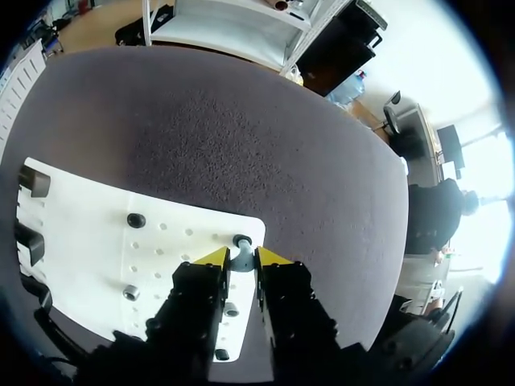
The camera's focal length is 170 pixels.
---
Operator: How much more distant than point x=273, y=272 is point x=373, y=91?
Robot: Approximately 45.7 inches.
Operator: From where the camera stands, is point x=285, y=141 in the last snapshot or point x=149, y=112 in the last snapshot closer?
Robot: Point x=149, y=112 in the last snapshot.
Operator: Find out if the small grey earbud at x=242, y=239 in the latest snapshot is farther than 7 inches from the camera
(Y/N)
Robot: N.
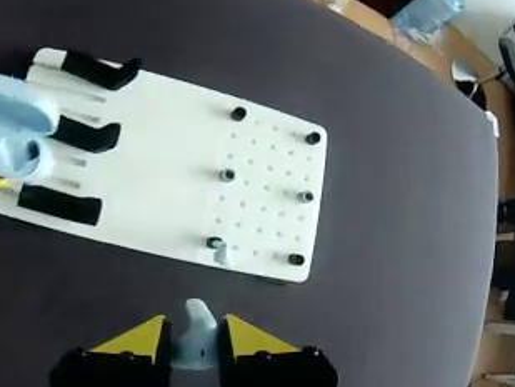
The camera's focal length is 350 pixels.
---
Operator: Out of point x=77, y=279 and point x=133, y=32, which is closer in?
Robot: Point x=77, y=279.
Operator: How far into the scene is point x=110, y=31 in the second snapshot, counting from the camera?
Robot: Approximately 11.6 inches.
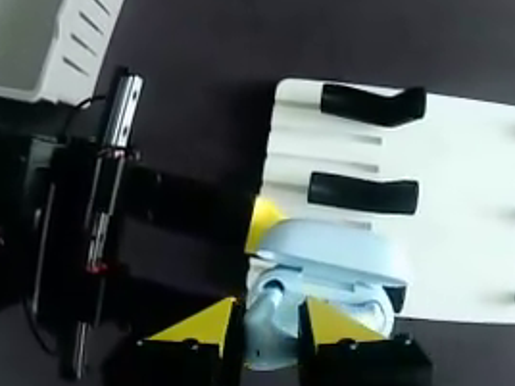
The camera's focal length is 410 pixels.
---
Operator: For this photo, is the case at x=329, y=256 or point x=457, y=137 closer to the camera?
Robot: The case at x=329, y=256.
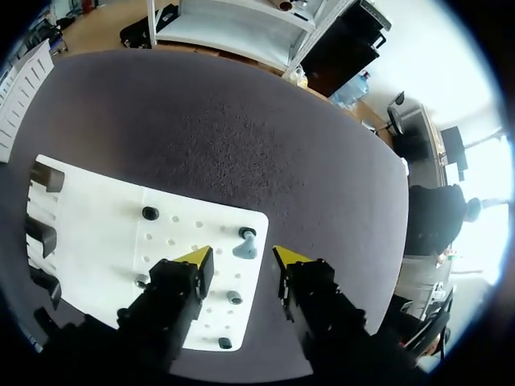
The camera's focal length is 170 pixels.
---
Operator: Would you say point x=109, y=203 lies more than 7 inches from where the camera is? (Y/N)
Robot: N.
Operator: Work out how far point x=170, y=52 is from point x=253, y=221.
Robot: Approximately 9.2 inches.
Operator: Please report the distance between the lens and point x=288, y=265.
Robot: Approximately 3.3 inches.
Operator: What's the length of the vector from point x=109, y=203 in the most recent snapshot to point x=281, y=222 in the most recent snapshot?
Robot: Approximately 6.4 inches.
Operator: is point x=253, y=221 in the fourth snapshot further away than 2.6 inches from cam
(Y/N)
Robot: Y.
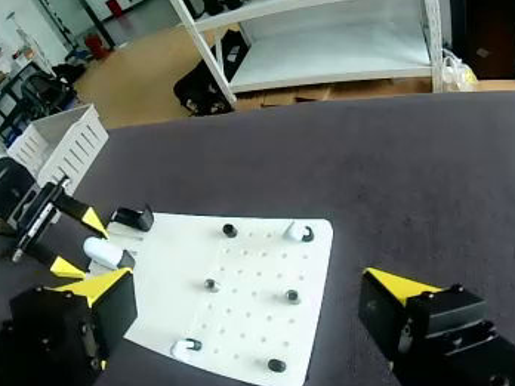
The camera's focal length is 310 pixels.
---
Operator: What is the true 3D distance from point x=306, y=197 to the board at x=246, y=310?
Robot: Approximately 5.1 inches.
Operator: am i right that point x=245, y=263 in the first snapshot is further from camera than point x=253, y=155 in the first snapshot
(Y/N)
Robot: N.
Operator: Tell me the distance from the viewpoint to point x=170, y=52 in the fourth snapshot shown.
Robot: Approximately 6.1 inches.
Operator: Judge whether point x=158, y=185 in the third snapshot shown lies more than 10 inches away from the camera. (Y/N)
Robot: N.
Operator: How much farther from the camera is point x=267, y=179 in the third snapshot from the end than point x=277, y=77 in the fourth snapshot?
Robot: 3.6 inches.
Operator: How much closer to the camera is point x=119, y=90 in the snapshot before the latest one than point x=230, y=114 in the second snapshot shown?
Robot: 7.6 inches.
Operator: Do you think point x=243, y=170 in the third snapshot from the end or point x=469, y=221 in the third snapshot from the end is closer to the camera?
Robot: Point x=469, y=221 in the third snapshot from the end.
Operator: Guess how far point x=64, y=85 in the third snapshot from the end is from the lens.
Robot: Approximately 11.3 inches.
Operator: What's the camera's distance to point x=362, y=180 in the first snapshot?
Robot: Approximately 7.8 inches.
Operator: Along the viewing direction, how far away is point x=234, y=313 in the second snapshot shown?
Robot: Approximately 11.9 inches.
